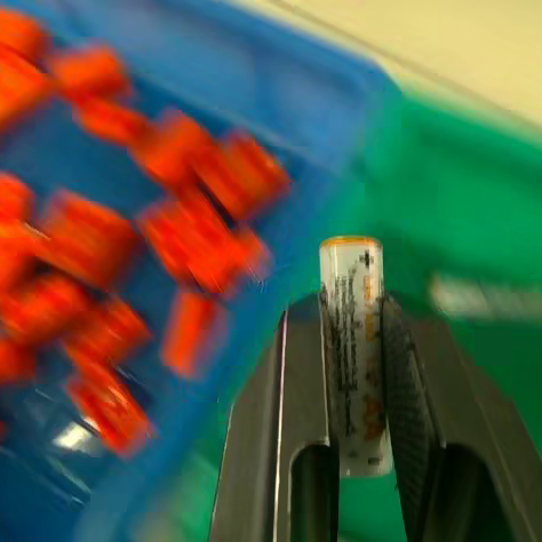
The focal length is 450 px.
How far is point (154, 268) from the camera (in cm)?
19.5
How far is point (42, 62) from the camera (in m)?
0.215
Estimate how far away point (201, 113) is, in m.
0.210
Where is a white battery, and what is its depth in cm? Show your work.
Location: (351, 260)
Edges: (350, 237), (361, 476)
Size in pixels = sqrt((361 - 350)^2 + (476 - 237)^2) = 239 px
Actual size ≈ 4.8 cm
Distance from the camera = focal length * actual size / size in pixels = 450 * 4.8 / 239 = 9.0 cm
